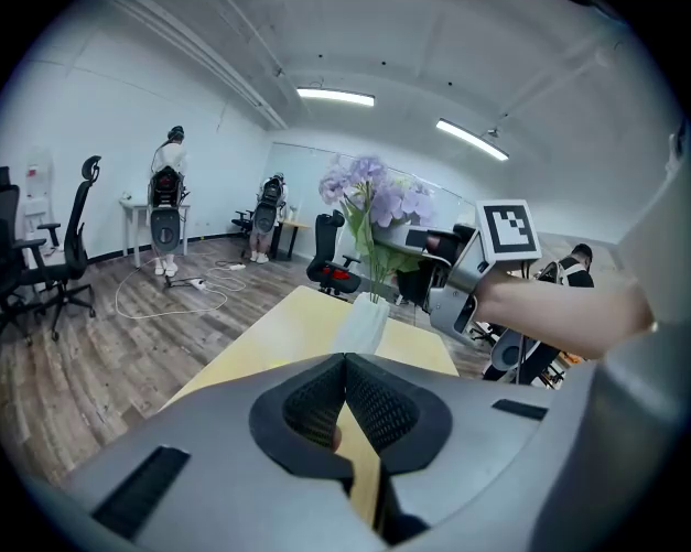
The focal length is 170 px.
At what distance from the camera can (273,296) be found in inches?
75.13

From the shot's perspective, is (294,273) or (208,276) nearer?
(208,276)

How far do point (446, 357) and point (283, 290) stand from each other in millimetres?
2015

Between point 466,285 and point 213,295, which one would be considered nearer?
point 466,285

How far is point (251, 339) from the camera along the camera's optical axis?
36.1 cm

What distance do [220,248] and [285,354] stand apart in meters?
3.215

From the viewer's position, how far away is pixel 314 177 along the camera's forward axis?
339.2 centimetres

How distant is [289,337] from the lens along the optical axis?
1.346 feet

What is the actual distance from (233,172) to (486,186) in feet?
18.535

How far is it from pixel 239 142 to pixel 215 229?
1.891 m

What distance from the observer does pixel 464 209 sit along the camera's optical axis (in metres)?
3.216

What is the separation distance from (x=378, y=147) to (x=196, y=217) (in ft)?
13.078

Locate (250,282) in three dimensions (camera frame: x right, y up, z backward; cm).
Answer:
(-123.8, -9.2, -200.6)

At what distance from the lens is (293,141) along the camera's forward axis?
320.3cm

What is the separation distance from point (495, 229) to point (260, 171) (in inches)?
185.48

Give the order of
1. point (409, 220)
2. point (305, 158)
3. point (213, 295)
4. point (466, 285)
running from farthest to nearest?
1. point (305, 158)
2. point (213, 295)
3. point (409, 220)
4. point (466, 285)

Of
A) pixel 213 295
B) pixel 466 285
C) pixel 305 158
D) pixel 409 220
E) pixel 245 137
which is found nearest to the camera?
pixel 466 285

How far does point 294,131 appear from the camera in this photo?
10.277ft

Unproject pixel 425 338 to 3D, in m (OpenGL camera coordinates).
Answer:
(0.319, -0.250, -0.607)

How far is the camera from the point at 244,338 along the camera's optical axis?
0.355m

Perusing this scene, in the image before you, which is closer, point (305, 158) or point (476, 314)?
point (476, 314)

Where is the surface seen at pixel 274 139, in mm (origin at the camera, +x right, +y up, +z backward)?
(-1722, 3359, -3198)

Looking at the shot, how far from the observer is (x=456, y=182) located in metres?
3.064
